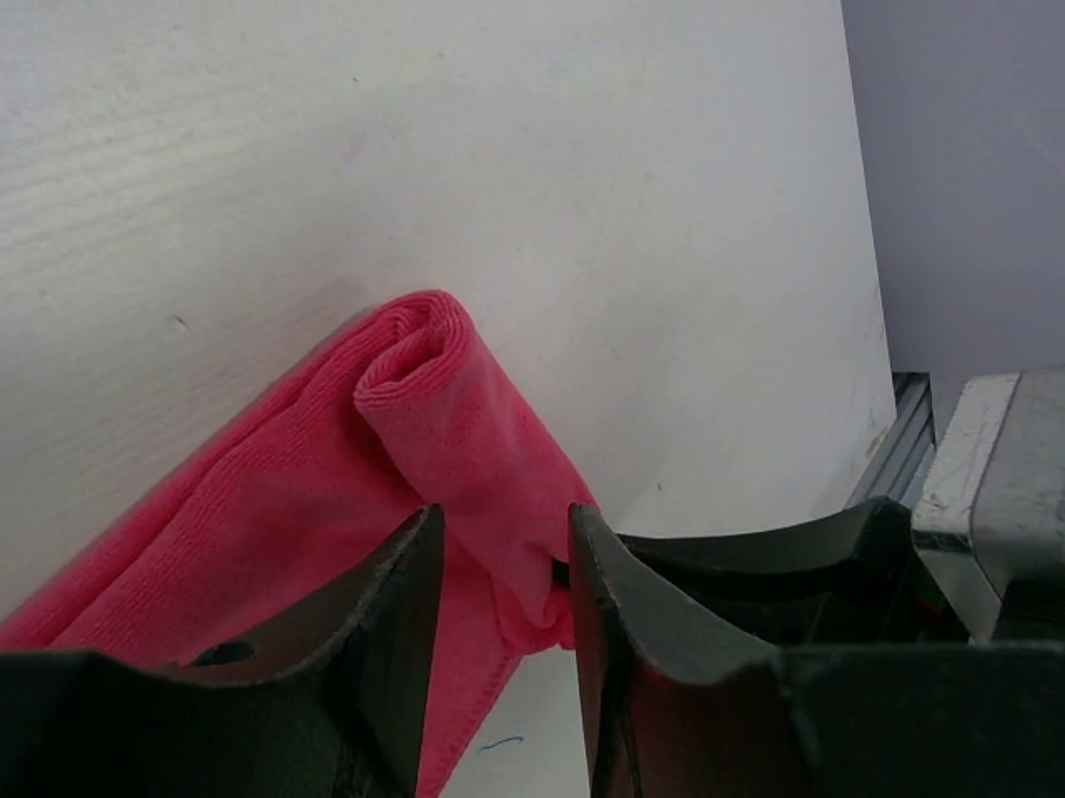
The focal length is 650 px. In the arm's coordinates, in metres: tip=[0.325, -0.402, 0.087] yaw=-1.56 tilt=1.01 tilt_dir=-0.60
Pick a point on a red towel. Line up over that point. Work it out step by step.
Red towel: at (401, 416)
Spot straight below the gripper: (368, 471)
Error right in the image: about -0.001 m
Error up in the image: about 0.018 m
Image right, in the arm's axes = (cos(yaw), sin(yaw)) = (cos(-1.56), sin(-1.56)) = (0.011, -1.000)
Image up, in the arm's axes = (-sin(yaw), cos(yaw)) = (1.000, 0.011)
Move = error right * image right + error up * image up = -0.001 * (0.011, -1.000) + 0.018 * (1.000, 0.011) = (0.018, 0.001) m
Target = tip + move = (0.325, -0.402) + (0.018, 0.001) = (0.343, -0.401) m
Length of the move = sqrt(0.018^2 + 0.001^2) = 0.018 m
Already lined up (within 0.02 m)? 0.018 < 0.02, so yes
